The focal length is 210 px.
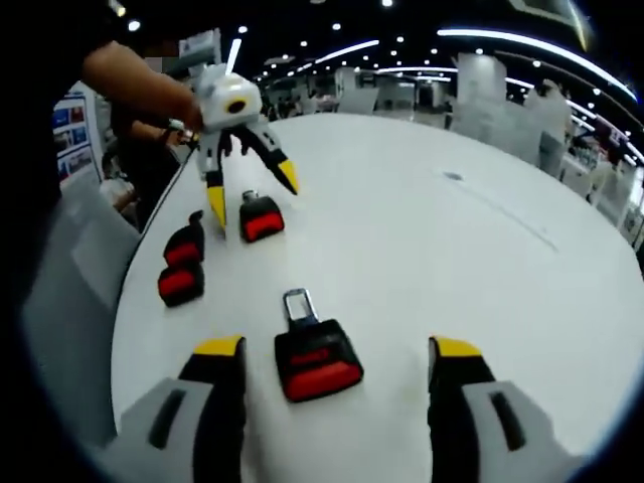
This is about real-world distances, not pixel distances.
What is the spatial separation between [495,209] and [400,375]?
0.305 m

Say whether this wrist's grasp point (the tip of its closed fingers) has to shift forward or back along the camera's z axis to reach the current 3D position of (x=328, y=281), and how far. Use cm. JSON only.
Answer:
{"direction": "forward", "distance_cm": 6.5}

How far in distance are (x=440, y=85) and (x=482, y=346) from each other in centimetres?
571.8

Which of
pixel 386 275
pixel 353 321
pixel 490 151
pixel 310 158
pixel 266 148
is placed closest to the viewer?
pixel 353 321

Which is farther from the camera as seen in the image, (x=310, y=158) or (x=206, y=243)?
(x=310, y=158)

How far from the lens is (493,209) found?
0.266 meters

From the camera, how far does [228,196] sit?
0.356m

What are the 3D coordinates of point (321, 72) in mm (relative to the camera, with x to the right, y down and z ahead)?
(-190, -4646, 4241)

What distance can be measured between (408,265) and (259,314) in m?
0.144

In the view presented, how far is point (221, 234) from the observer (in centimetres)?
26.2

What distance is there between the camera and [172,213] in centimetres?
34.3

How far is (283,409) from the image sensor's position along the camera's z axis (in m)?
0.107

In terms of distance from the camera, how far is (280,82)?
434.5 centimetres

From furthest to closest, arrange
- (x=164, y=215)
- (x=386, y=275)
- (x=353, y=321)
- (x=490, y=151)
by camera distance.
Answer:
1. (x=490, y=151)
2. (x=164, y=215)
3. (x=386, y=275)
4. (x=353, y=321)

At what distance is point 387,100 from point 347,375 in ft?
19.845

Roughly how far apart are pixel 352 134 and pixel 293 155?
0.963ft

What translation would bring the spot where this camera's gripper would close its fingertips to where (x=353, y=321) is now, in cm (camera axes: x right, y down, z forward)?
(1.5, -0.5, 3.2)

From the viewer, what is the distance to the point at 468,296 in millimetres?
160

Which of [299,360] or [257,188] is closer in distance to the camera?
[299,360]

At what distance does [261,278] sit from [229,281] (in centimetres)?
3.4

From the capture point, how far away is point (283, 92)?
14.792 ft

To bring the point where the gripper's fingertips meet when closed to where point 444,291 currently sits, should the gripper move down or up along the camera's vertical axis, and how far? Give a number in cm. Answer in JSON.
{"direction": "up", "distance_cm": 2.3}

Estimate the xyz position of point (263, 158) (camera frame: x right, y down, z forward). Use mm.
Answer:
(-87, -119, 257)

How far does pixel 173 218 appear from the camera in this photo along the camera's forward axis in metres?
0.324

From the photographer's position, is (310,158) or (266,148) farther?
(310,158)

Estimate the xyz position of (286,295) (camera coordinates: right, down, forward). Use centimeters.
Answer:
(-3.6, 3.9, 17.4)

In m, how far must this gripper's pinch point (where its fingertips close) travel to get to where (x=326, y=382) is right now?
0.028
